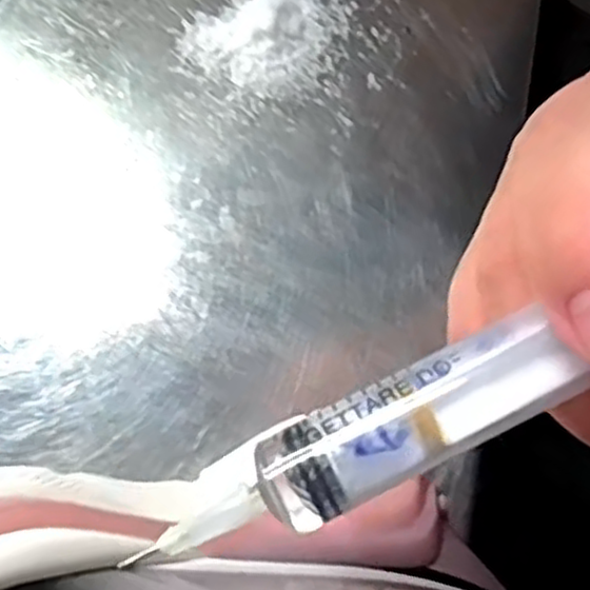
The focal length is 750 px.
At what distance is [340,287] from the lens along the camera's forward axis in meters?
0.296

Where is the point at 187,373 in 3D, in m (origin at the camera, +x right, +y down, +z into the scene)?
(-0.039, 0.028, 0.275)

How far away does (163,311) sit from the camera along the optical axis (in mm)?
279

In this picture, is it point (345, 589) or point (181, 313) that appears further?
point (181, 313)

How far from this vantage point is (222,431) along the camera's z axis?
274 millimetres

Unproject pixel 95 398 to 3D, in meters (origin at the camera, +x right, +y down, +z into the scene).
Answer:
(-0.071, 0.036, 0.267)

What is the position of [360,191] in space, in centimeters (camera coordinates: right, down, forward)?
(2.7, -4.3, 30.9)

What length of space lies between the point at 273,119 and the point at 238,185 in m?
0.034

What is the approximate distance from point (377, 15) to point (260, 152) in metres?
0.092

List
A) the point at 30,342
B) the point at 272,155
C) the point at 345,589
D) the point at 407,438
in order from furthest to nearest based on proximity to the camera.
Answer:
1. the point at 272,155
2. the point at 30,342
3. the point at 345,589
4. the point at 407,438

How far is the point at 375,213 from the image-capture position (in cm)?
30.8

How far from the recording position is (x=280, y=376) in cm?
28.2

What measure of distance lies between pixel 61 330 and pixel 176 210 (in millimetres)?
63

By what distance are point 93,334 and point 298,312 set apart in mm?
77

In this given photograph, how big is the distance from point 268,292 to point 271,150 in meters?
0.061

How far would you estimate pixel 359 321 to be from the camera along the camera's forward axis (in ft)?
0.962

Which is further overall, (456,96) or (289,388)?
(456,96)

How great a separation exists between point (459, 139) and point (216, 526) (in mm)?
237

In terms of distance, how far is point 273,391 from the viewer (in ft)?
0.919

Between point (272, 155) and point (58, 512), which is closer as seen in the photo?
point (58, 512)

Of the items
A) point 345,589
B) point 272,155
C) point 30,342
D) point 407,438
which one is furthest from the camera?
point 272,155

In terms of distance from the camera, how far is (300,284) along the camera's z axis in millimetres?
294

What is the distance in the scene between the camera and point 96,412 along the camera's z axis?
266 mm
